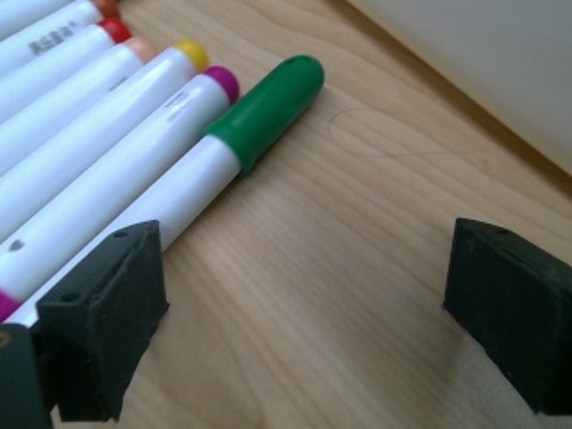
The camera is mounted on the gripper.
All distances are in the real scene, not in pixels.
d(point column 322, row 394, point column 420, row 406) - 1 inch
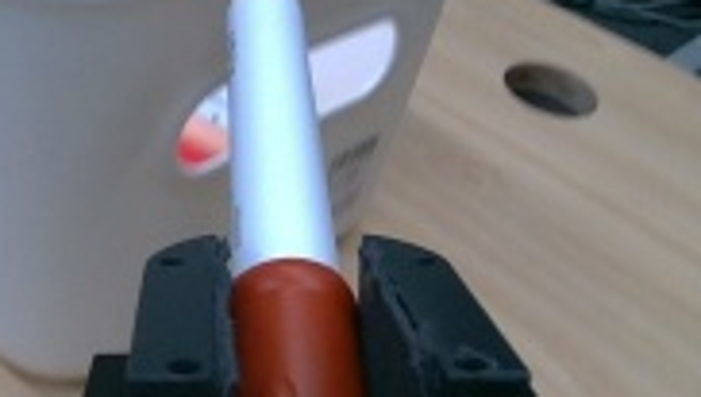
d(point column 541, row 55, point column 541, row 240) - 6 inches
